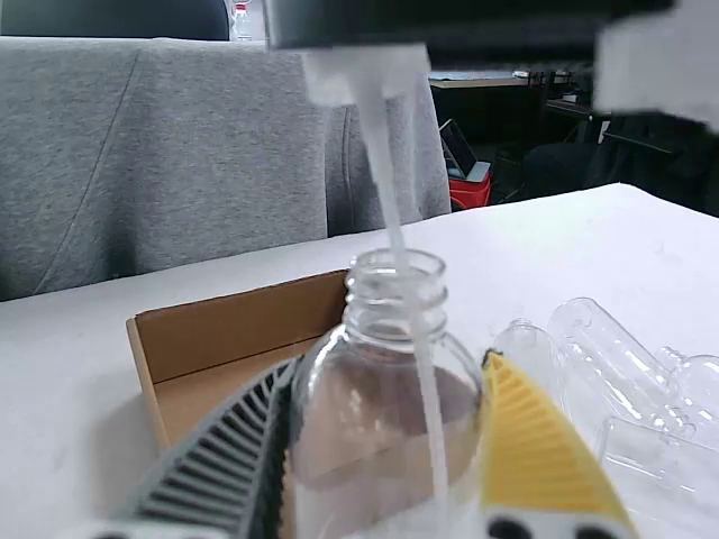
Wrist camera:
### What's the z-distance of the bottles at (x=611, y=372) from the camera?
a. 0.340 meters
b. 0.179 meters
a.

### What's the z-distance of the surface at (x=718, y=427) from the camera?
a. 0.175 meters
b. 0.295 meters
b.

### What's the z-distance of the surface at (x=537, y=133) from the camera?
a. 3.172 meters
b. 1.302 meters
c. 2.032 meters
c.

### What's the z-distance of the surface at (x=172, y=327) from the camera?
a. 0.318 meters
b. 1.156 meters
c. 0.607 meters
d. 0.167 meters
a.

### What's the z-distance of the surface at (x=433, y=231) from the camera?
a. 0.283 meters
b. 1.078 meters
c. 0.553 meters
c.

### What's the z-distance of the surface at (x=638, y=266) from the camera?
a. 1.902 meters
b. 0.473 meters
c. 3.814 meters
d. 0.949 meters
b.

